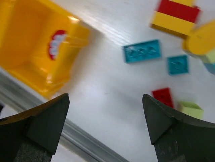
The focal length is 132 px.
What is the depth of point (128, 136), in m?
0.290
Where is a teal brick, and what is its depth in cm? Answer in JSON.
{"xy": [141, 51], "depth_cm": 23.1}
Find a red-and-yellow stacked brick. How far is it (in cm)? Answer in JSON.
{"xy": [176, 15], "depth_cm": 20.0}
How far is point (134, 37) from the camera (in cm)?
24.8
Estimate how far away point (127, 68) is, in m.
0.263
